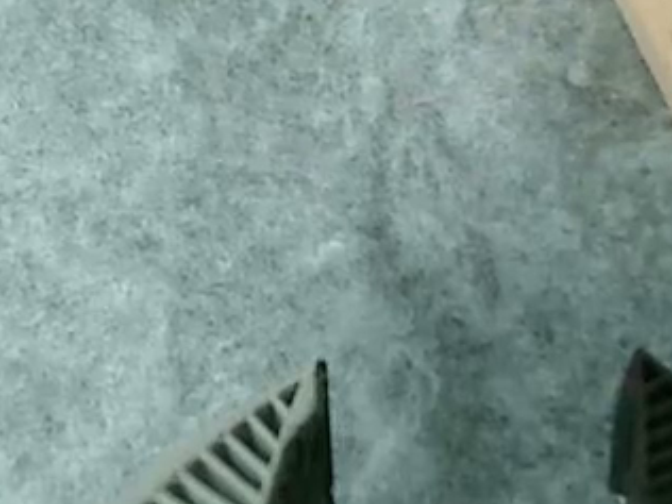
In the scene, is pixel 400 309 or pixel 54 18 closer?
pixel 400 309

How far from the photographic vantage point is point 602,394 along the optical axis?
0.146 meters

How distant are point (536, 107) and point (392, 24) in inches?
1.17

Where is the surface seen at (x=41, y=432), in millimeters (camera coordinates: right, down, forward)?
(-48, 30, 166)

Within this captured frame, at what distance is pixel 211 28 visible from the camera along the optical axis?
0.571 feet

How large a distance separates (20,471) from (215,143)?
0.206 ft

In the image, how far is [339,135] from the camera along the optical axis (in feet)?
0.540

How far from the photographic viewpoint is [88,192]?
17.3 centimetres

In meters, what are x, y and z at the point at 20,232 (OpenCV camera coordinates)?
(-0.055, -0.003, 0.174)

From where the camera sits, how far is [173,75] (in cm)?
17.4

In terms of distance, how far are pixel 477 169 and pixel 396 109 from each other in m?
0.018

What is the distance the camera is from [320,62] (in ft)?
0.552

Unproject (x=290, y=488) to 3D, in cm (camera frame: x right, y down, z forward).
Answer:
(-0.5, 2.6, 10.6)

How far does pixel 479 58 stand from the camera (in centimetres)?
16.1

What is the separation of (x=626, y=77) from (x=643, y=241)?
0.028 m

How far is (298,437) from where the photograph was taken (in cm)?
11.2

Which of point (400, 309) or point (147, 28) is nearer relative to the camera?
point (400, 309)

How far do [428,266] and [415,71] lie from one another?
1.35 inches

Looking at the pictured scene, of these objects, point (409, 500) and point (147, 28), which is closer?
point (409, 500)

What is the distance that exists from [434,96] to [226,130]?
1.45 inches

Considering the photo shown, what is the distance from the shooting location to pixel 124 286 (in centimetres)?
16.8
